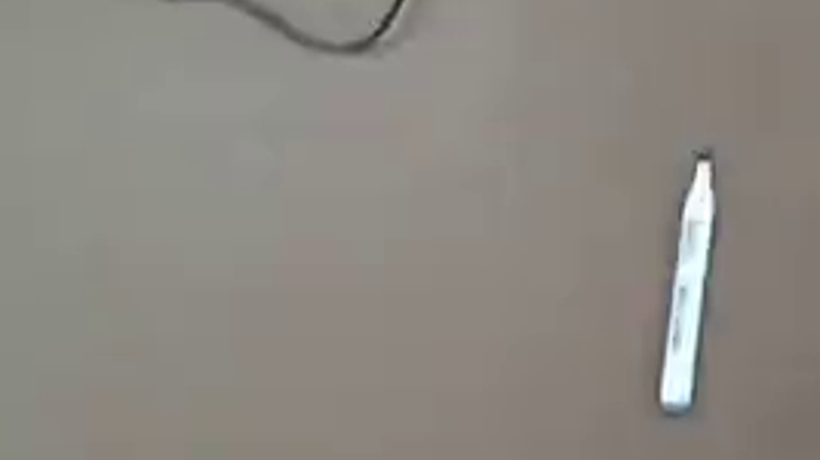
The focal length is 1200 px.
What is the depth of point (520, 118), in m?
0.63
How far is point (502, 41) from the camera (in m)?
0.63
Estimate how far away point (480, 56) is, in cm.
62.8
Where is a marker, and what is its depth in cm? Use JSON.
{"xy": [701, 207], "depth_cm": 62.1}
